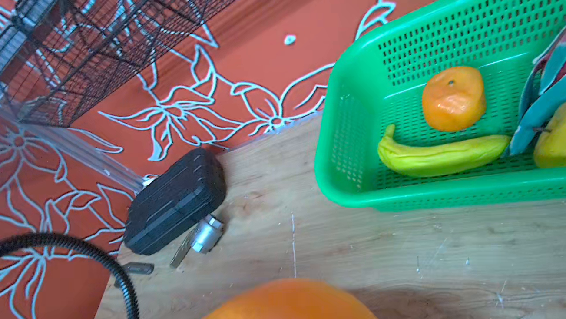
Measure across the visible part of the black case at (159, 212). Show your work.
Actual size ≈ 26.0 cm
Edge pixels: (123, 241), (221, 165)
Size in the image = √((221 - 123)² + (241 - 165)²) = 124 px
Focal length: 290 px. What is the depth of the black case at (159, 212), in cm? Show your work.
Depth = focal length · actual size / size in the image = 290 · 26.0 / 124 = 60.8 cm
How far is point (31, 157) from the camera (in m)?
0.688
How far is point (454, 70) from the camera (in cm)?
37.0
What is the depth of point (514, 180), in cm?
24.1
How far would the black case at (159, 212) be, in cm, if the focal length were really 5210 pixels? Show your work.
Depth = focal length · actual size / size in the image = 5210 · 26.0 / 124 = 1092.4 cm
